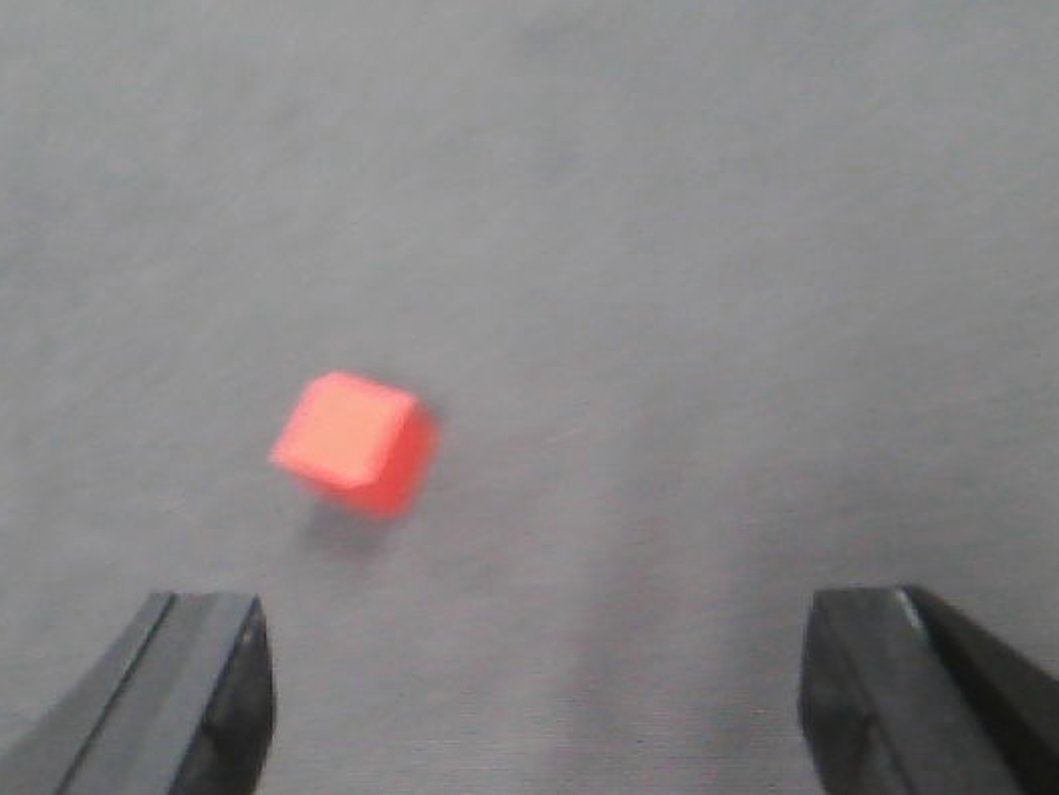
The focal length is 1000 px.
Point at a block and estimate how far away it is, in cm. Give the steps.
Location: (356, 440)
Edges: (331, 496), (386, 386)
Span in the image = sqrt((386 - 331)^2 + (496 - 386)^2) = 123 px
Actual span: about 4.4 cm
Depth = focal length * actual span / span in the image = 1000 * 4.4 / 123 = 35.8 cm
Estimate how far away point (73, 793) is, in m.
0.085
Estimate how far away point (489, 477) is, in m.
0.365
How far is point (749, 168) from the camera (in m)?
0.407
